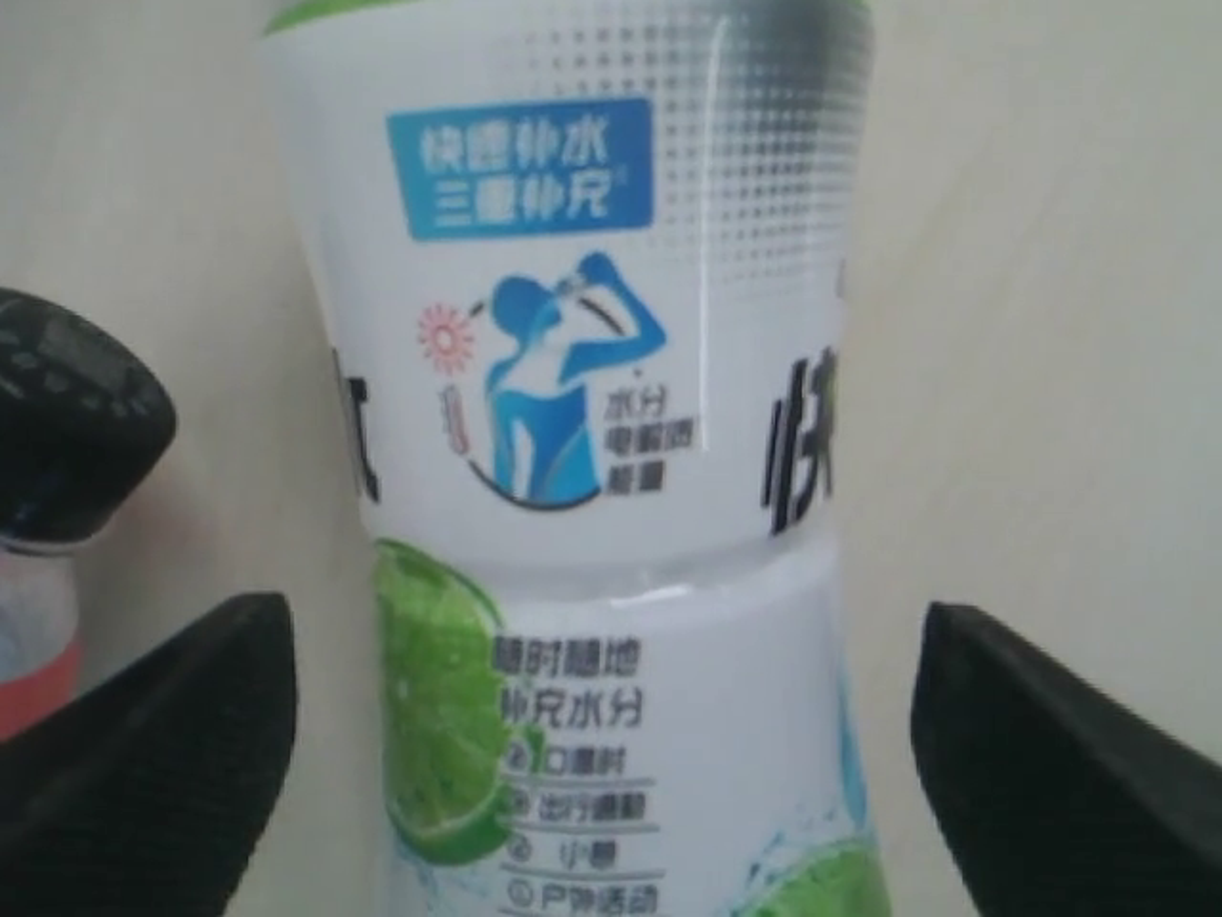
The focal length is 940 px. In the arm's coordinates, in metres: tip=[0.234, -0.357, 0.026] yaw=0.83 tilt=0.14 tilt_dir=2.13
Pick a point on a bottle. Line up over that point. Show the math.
Bottle: pixel (575, 478)
Going straight down, the gripper lands at: (620, 666)
Gap right in the image ≈ -0.006 m
Gap up in the image ≈ 0.031 m
Image right, in the arm's axes = (cos(yaw), sin(yaw)) = (cos(0.83), sin(0.83)) = (0.675, 0.738)
Image up, in the arm's axes = (-sin(yaw), cos(yaw)) = (-0.738, 0.675)
Move = gap right × image right + gap up × image up = -0.006 × (0.675, 0.738) + 0.031 × (-0.738, 0.675) = (-0.027, 0.016) m
Goal = tip + move = (0.234, -0.357) + (-0.027, 0.016) = (0.207, -0.341) m
Distance to move = √((-0.027)² + 0.016²) = 0.031 m
Lined up before moving (within 0.02 m)? 0.031 ≥ 0.02, so no
